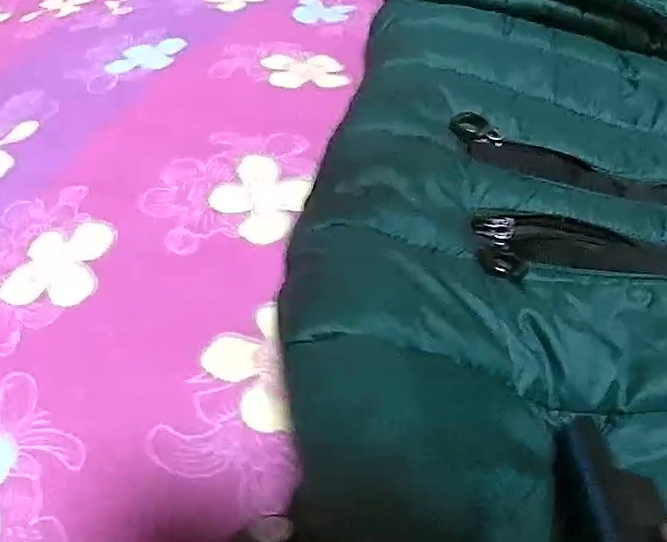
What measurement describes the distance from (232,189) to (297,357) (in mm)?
86

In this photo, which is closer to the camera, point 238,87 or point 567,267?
point 567,267

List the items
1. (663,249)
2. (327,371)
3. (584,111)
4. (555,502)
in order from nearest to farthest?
1. (555,502)
2. (327,371)
3. (663,249)
4. (584,111)

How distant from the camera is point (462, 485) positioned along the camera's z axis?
0.09m

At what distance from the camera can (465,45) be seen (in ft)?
0.70

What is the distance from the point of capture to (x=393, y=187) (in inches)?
5.88

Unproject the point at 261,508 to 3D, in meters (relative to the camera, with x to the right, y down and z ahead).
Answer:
(-0.018, 0.052, 0.114)

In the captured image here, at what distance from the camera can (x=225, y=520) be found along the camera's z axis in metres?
0.11

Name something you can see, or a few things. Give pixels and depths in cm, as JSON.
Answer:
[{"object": "pink flowered quilt", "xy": [86, 152], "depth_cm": 19.4}]

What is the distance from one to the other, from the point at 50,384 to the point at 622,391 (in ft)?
0.48

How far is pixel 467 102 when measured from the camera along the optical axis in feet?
0.60

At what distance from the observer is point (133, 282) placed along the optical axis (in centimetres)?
15.4

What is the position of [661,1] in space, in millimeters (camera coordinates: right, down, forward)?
(172, -158, 234)

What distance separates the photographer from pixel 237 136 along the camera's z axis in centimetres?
20.4

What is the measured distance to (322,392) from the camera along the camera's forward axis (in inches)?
4.22

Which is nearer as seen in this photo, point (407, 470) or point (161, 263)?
point (407, 470)

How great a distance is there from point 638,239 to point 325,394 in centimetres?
10.5
